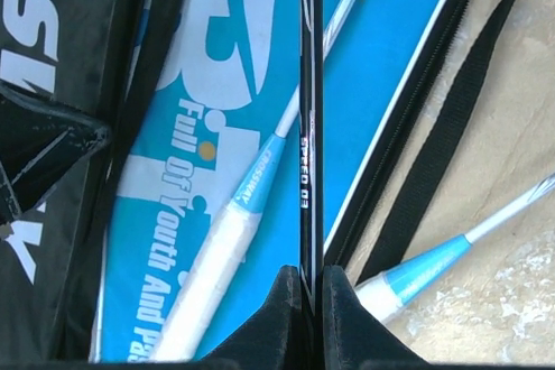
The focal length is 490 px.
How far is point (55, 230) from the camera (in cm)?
33.8
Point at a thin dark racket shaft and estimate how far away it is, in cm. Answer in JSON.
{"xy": [311, 72], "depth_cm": 12.9}
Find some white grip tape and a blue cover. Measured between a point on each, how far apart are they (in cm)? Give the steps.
White grip tape: pixel (234, 223), depth ≈ 28.1 cm
Blue cover: pixel (231, 71), depth ≈ 28.3 cm
Difference across the image ≈ 8.9 cm
Depth difference = 28.3 − 28.1 = 0.2 cm
Distance = √(difference across the image² + depth difference²) = √(8.9² + 0.2²) = 8.9 cm
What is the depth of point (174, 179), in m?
0.306
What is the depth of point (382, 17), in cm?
25.4
